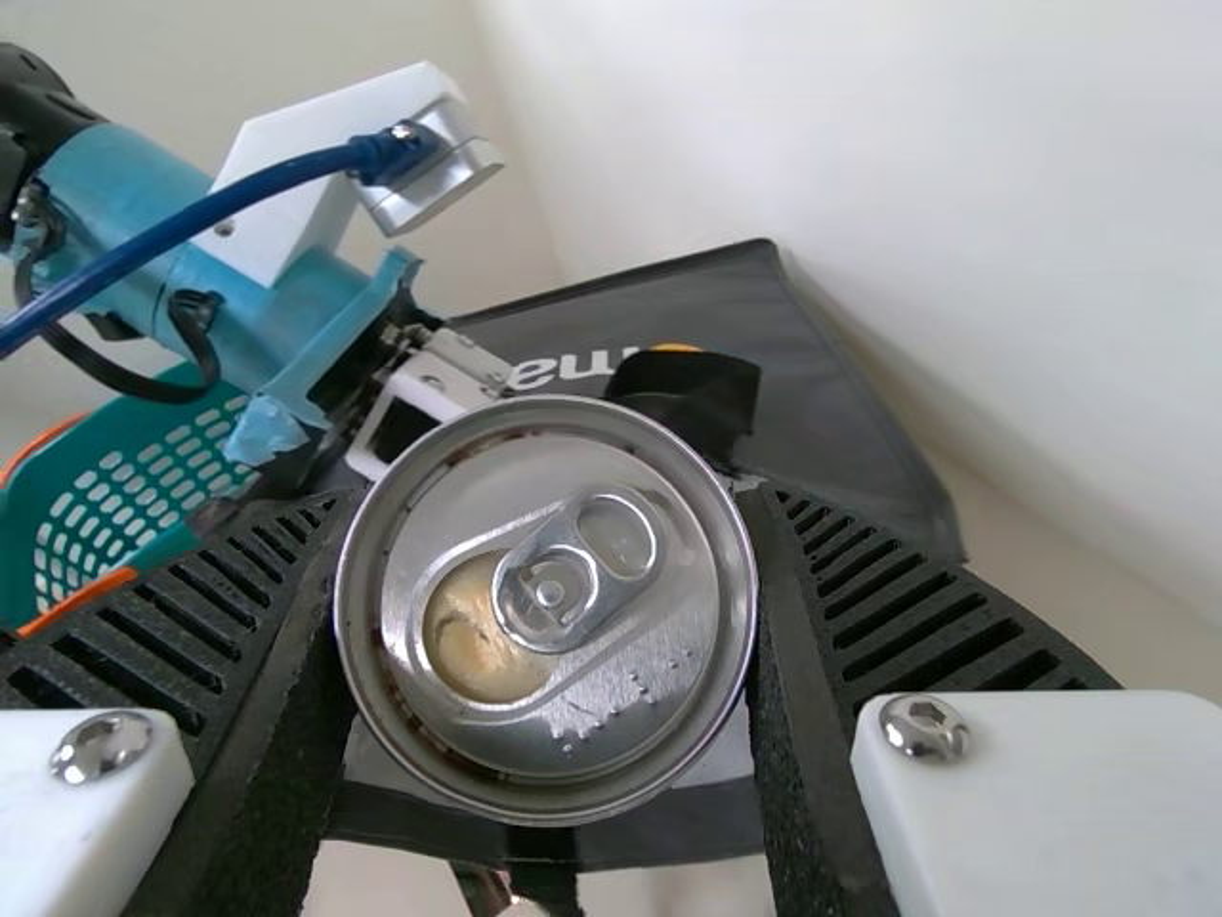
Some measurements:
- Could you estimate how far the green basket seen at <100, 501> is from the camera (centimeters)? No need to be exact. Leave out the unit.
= 76
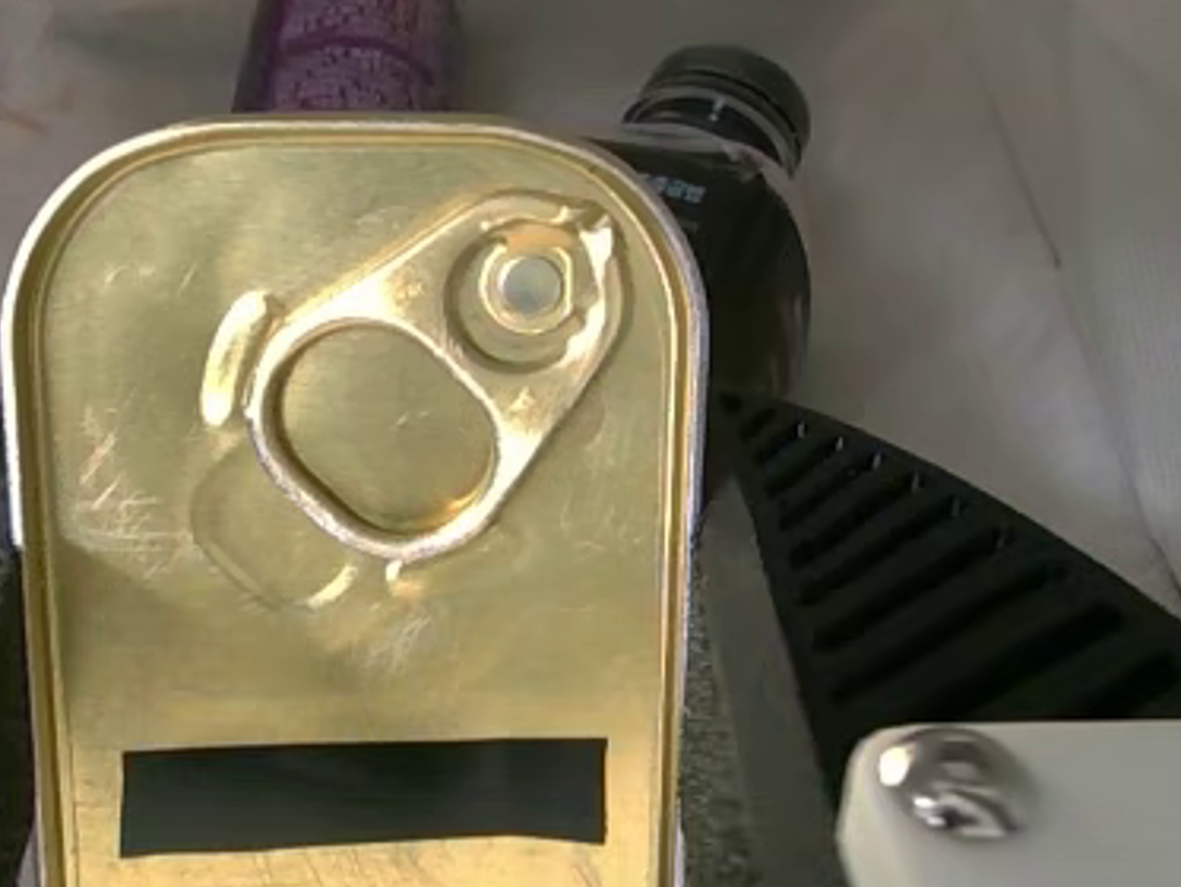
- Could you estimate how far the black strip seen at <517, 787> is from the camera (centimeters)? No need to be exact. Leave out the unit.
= 10
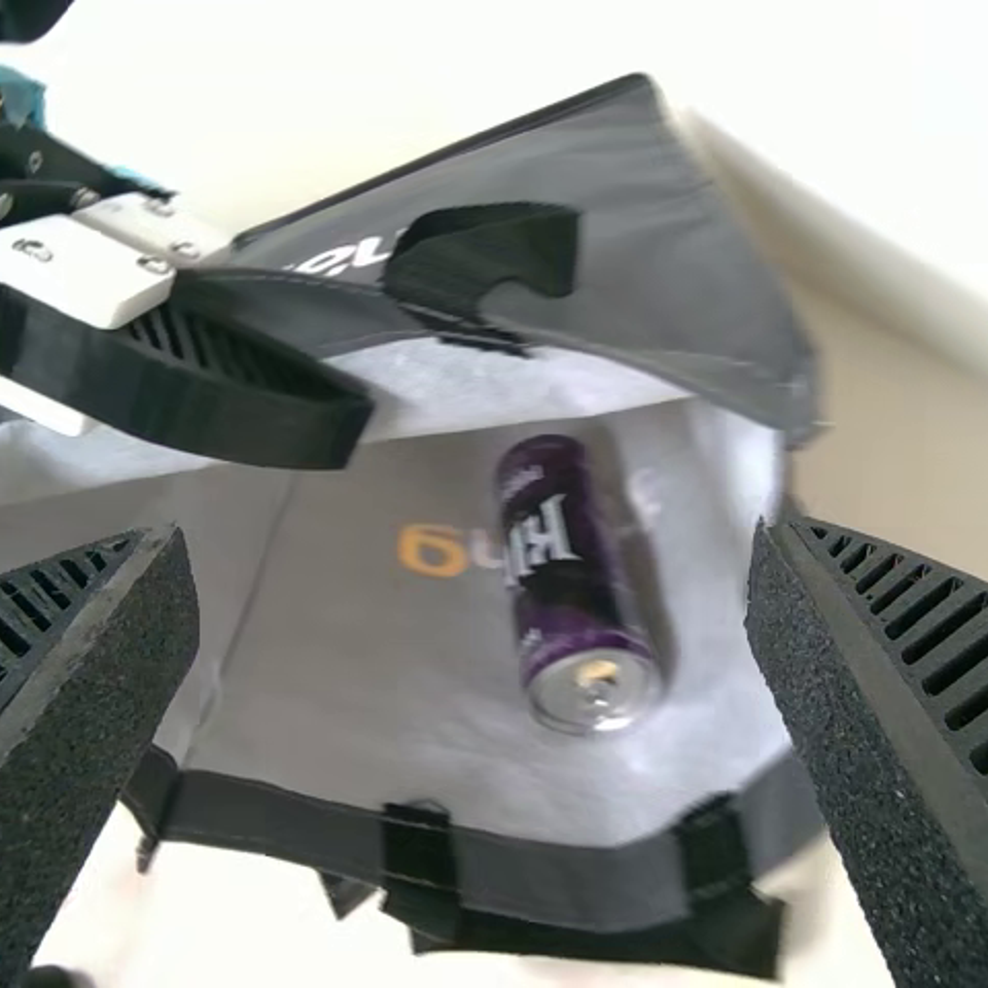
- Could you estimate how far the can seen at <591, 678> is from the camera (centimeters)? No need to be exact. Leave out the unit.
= 33
